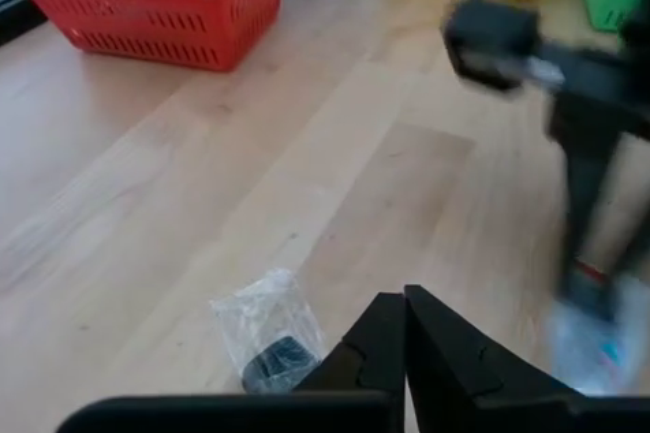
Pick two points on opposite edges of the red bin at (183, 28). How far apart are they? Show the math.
Physical size ≈ 14.4 cm
Edge pixels: (53, 21), (272, 21)
Size in pixels = 272 − 53 = 219 px
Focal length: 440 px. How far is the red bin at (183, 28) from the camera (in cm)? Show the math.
Distance from the camera = focal length × physical size ÷ size in pixels = 440 × 14.4 ÷ 219 = 28.9 cm
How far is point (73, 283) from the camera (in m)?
0.20
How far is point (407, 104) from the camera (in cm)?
27.1
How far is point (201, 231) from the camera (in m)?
0.21
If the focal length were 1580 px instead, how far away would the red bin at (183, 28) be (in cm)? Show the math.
Distance from the camera = focal length × physical size ÷ size in pixels = 1580 × 14.4 ÷ 219 = 103.9 cm
